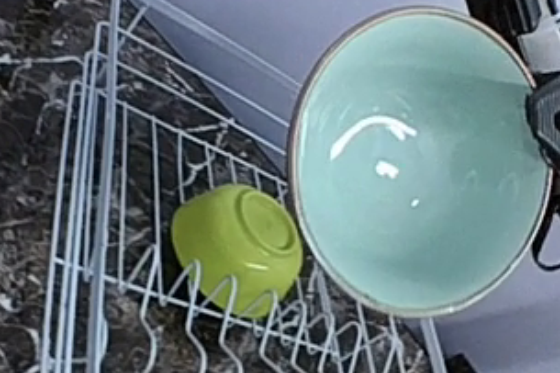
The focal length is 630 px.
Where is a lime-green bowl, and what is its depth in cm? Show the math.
Location: (235, 228)
Opposite edges: (194, 200), (286, 292)
Apparent size = sqrt((286 - 194)^2 + (292 - 200)^2) = 130 px
Real size ≈ 10.3 cm
Depth = focal length * real size / apparent size = 630 * 10.3 / 130 = 49.9 cm
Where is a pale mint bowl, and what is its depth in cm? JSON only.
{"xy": [419, 173], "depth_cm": 25.7}
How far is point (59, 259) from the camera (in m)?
0.43
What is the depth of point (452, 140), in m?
0.26
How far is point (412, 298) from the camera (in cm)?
24.2
